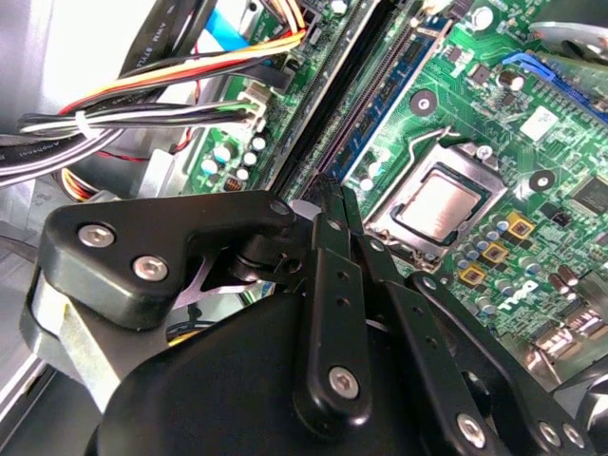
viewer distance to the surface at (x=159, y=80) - 12.0 centimetres
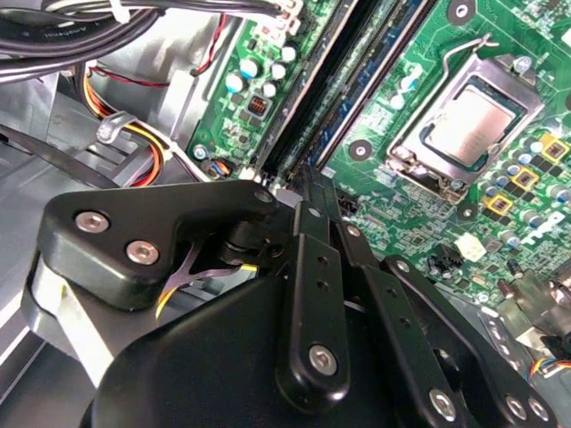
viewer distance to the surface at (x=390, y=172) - 19.4 centimetres
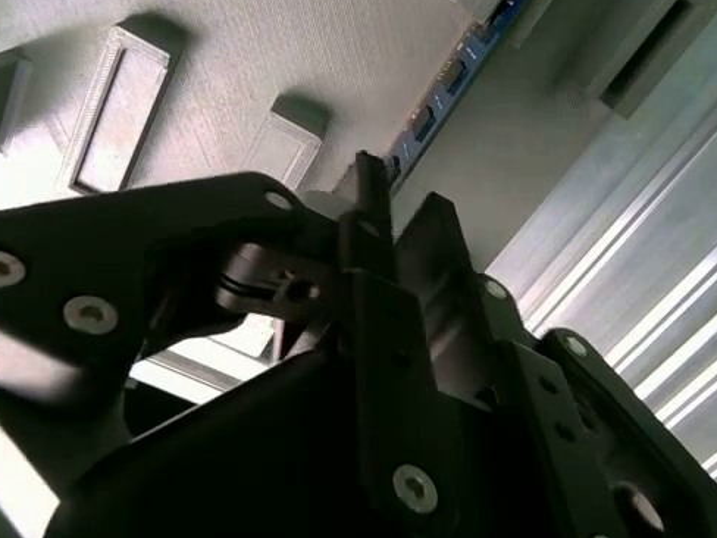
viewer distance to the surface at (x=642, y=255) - 20.5 centimetres
